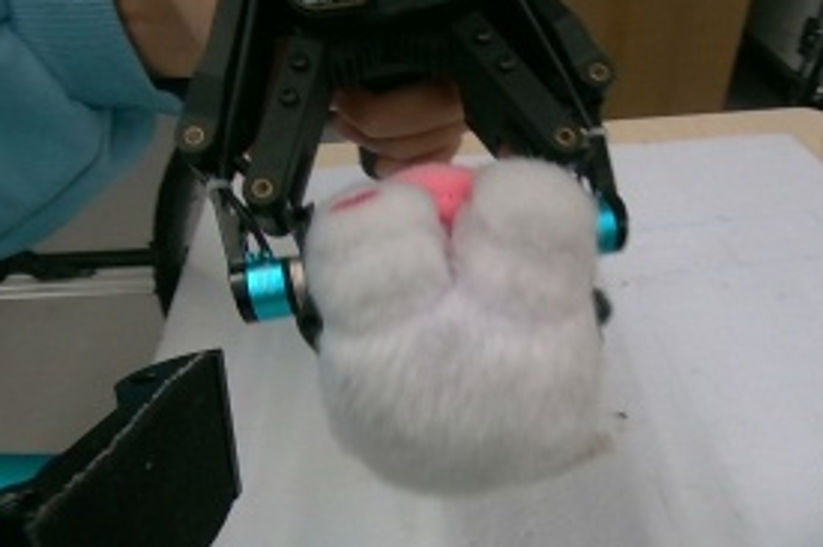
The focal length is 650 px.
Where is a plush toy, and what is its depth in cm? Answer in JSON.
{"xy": [447, 249], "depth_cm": 9.9}
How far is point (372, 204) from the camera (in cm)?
9.6
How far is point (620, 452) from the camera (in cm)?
32.5
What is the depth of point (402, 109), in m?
0.201
